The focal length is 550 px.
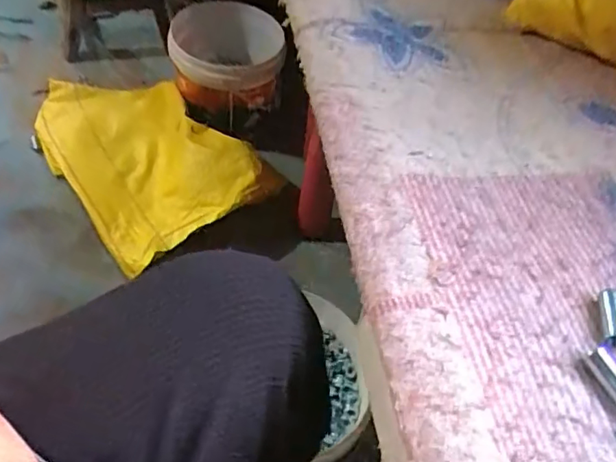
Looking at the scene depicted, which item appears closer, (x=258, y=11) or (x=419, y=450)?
(x=419, y=450)

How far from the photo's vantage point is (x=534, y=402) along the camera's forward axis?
280 millimetres

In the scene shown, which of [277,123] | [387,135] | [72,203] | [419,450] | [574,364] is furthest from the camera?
[277,123]

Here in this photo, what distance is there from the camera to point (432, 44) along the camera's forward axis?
0.459m

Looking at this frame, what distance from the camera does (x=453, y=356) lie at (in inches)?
11.19

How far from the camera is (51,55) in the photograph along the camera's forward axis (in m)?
1.127

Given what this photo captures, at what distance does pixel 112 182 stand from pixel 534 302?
2.512ft

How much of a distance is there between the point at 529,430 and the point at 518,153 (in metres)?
0.209

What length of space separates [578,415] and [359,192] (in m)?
0.178

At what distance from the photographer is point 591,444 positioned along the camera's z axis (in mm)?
273

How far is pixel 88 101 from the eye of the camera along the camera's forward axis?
1.024m

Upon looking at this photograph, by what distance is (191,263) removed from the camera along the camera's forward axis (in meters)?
0.370

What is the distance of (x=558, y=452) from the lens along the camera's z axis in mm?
266

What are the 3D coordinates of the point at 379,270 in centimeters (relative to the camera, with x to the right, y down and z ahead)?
(4.2, 2.3, 32.2)

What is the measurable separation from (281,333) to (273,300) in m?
0.032

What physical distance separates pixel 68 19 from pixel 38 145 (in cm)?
36.9

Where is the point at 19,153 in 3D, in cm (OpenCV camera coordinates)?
(-50.9, -13.6, 96.5)

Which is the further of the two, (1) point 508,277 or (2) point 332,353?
(2) point 332,353

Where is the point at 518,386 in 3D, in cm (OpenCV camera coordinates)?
(10.9, 8.1, 28.4)

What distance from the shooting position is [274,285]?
14.46 inches

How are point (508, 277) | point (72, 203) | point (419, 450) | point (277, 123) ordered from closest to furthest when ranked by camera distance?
point (419, 450) < point (508, 277) < point (72, 203) < point (277, 123)

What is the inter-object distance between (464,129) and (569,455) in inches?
9.01

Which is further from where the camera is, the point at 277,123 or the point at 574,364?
the point at 277,123
